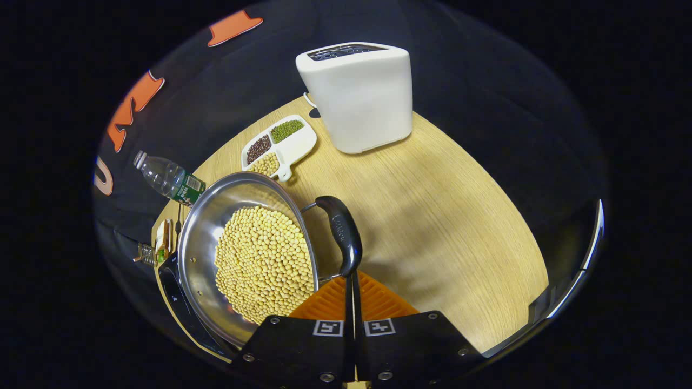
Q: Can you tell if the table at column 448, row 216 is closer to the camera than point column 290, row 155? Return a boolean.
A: True
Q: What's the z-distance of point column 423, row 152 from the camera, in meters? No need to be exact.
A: About 0.20 meters.
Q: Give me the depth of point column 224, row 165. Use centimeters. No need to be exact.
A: About 33 centimeters.
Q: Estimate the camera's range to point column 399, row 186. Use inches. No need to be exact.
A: About 7 inches.
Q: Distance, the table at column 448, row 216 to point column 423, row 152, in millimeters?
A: About 99 millimeters.
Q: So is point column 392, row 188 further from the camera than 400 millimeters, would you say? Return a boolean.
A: False
